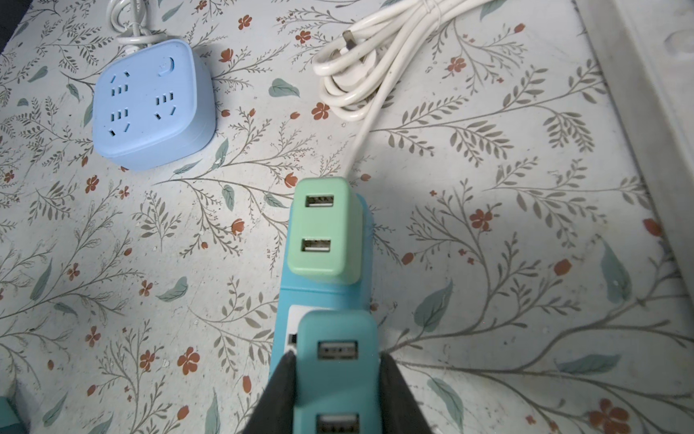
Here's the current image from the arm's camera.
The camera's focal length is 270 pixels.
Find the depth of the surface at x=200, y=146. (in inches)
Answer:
Along the camera's viewing axis, the surface at x=200, y=146 is 9.2 in out.
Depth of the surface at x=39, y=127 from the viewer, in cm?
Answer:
From where the picture was taken, the surface at x=39, y=127 is about 30.0 cm away.
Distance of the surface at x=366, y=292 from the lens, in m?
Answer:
Measured from the camera, the surface at x=366, y=292 is 0.159 m away.
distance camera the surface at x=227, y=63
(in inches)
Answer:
From where the picture was taken, the surface at x=227, y=63 is about 10.3 in away.
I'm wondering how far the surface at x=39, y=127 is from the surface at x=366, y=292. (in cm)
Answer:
Measured in 3D, the distance from the surface at x=366, y=292 to the surface at x=39, y=127 is 41.6 cm.
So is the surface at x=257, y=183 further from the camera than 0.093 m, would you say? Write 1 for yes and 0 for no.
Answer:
1
